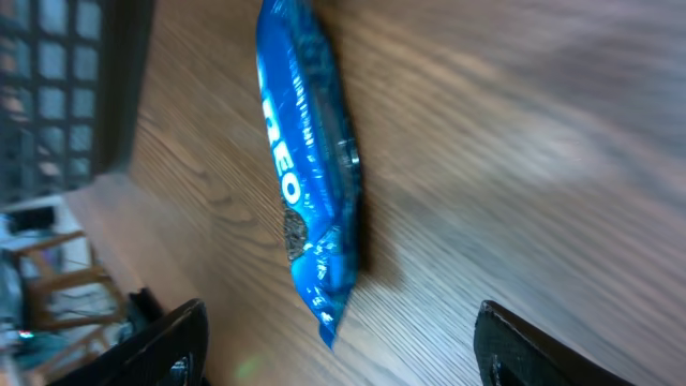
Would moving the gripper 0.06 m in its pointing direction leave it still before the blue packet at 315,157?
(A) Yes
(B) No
A
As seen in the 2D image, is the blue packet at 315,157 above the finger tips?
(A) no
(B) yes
B
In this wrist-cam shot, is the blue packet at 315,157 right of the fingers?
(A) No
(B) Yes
A
